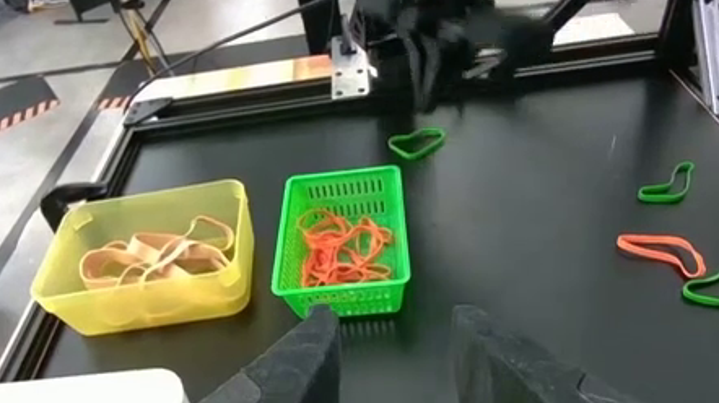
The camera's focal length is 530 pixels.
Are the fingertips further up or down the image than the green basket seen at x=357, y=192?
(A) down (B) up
(A)
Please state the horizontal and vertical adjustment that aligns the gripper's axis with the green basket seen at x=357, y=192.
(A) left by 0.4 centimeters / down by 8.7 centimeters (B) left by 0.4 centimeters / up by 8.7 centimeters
(A)
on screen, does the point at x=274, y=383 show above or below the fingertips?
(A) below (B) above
(A)
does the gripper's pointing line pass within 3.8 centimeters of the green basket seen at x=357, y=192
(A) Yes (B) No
(B)
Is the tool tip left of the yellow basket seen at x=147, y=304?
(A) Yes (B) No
(B)
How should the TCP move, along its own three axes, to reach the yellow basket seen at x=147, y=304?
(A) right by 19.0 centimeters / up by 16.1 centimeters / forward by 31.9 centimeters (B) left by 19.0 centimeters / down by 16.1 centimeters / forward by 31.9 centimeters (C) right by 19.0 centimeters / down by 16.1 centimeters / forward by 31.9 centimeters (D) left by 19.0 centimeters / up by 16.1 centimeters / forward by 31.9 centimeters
(B)
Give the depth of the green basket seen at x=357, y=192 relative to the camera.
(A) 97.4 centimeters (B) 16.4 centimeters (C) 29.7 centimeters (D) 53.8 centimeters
(D)
